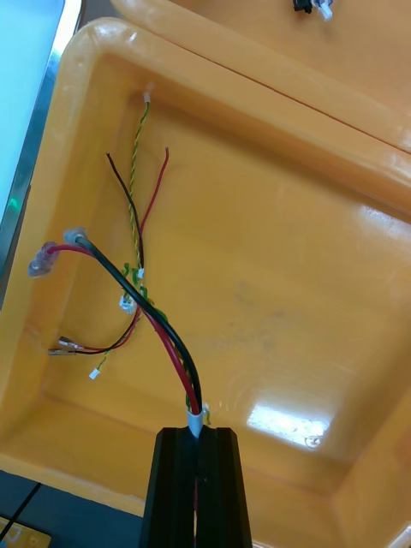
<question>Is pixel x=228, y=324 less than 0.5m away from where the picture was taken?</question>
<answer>yes</answer>
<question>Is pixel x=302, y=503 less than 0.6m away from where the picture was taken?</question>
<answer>yes</answer>
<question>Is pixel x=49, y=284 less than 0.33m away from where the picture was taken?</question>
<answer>yes</answer>
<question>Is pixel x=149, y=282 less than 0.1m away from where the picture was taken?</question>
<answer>no</answer>
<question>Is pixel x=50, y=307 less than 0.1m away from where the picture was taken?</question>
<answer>no</answer>
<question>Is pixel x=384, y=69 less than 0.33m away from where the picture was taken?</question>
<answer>yes</answer>
